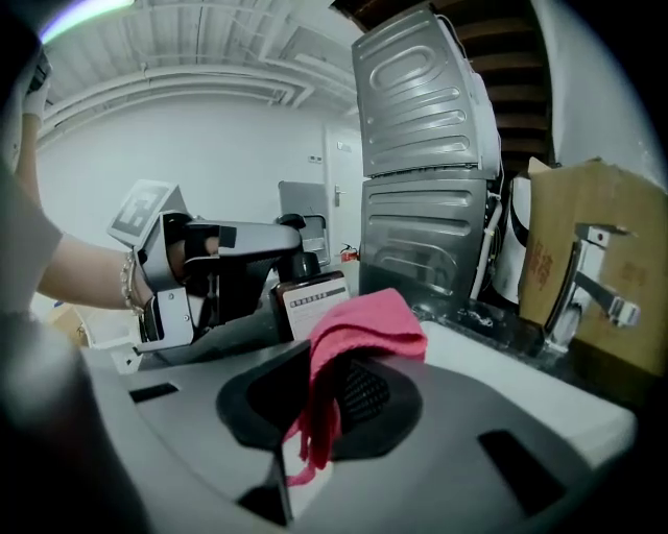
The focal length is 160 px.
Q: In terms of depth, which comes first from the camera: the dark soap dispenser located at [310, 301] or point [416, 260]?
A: The dark soap dispenser located at [310, 301], by the look of it.
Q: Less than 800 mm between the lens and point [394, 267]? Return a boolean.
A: True
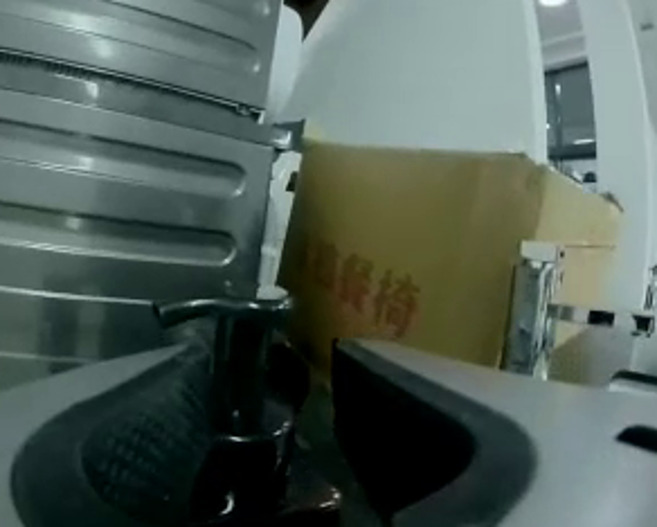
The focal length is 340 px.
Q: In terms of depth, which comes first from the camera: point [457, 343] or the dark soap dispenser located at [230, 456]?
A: The dark soap dispenser located at [230, 456], by the look of it.
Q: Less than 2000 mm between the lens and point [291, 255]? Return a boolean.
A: True
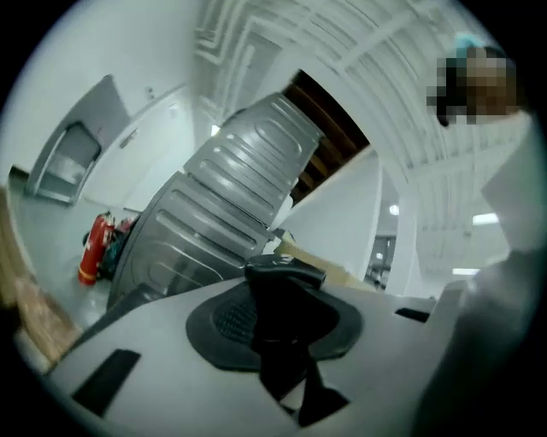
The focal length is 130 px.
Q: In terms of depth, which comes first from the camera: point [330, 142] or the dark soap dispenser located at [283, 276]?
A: The dark soap dispenser located at [283, 276], by the look of it.
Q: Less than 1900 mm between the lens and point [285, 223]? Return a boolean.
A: False
